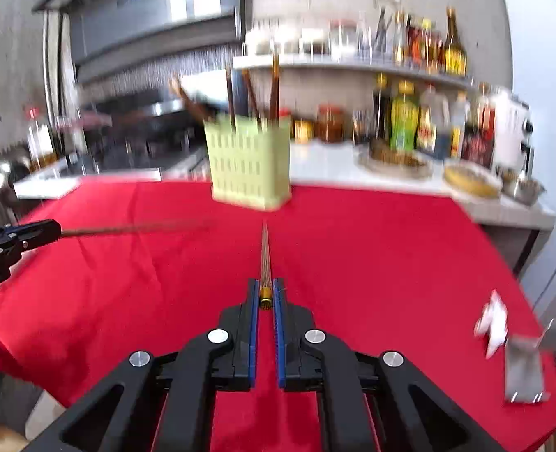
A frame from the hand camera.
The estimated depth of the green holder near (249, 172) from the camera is 40.8 cm.
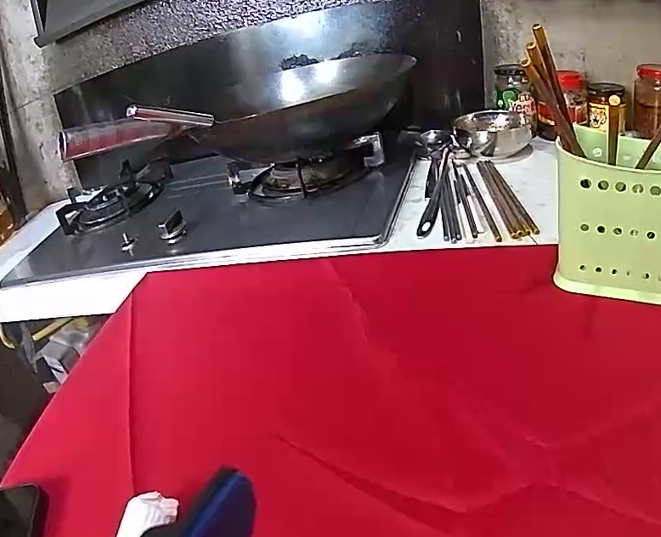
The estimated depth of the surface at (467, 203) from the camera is 63.7 cm.
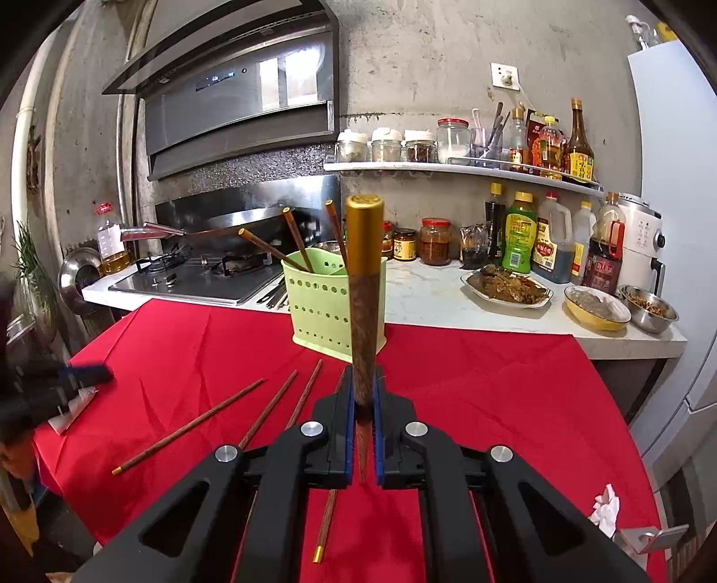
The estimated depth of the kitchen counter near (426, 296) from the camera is 59.0 cm.
